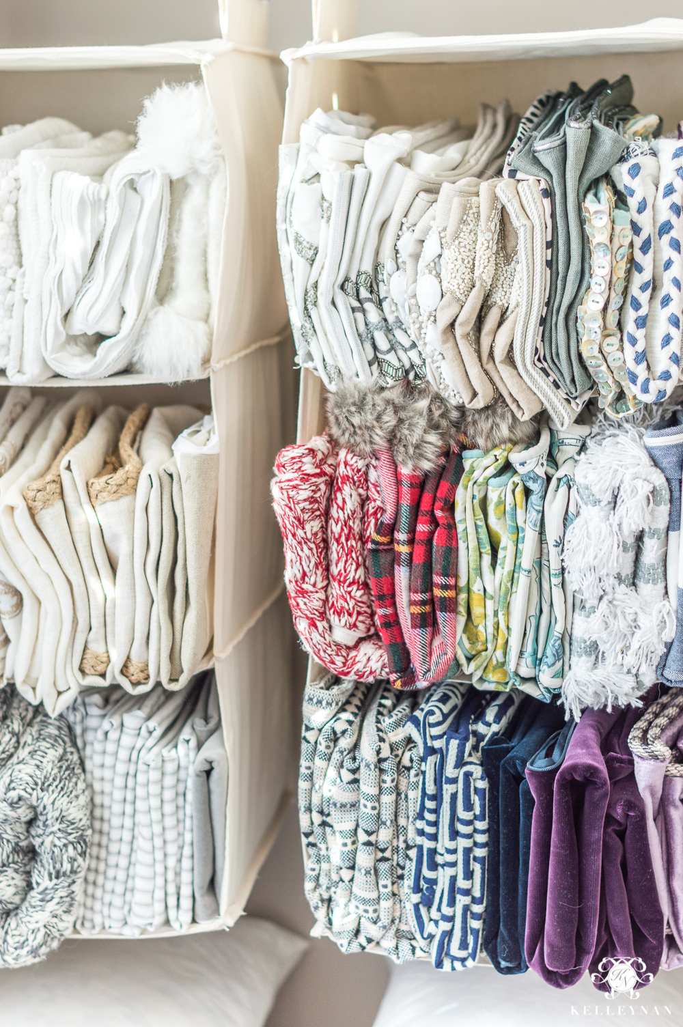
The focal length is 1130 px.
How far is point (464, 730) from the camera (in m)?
1.16
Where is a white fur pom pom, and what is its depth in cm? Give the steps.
Pixel: (179, 130)
Opposite edges: (164, 82), (190, 171)
Span in pixels = √((190 - 164)² + (171 - 82)²) = 93 px
Real span ≈ 9.1 cm
Depth = focal length · real span / span in pixels = 1130 · 9.1 / 93 = 110.6 cm
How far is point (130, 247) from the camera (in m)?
1.13
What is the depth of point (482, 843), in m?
1.16
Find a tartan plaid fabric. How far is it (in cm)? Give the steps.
Pixel: (386, 574)
Opposite edges: (382, 446), (397, 687)
Span in pixels = √((397 - 382)² + (687 - 446)²) = 241 px
Real span ≈ 23.8 cm
Depth = focal length · real span / span in pixels = 1130 · 23.8 / 241 = 111.6 cm
